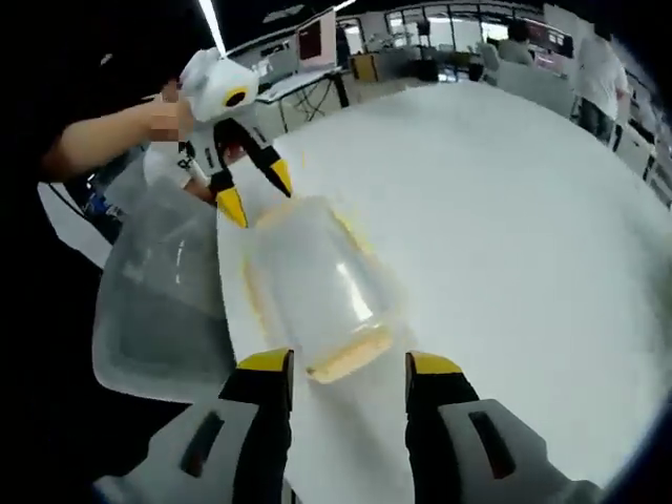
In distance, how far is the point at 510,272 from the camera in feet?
0.660

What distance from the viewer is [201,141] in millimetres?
178

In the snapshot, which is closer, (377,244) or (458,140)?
(377,244)

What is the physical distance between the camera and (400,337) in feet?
0.661

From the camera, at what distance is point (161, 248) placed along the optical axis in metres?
0.279

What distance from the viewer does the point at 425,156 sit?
1.180ft

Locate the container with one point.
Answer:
(315, 286)

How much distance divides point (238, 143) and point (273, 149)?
48 mm

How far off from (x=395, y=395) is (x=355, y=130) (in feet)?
1.804

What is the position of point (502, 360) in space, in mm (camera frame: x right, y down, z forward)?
(149, 100, 155)

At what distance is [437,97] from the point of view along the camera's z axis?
0.573m

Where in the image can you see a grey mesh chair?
(158,294)

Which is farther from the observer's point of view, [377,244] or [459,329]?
[377,244]

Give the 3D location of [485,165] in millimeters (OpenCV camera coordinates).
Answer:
(247, -159, 312)

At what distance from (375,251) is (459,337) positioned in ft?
0.458

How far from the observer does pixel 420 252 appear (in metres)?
0.251

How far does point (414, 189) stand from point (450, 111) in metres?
0.393

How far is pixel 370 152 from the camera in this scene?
41.2 centimetres

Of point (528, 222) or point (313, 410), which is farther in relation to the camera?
point (528, 222)
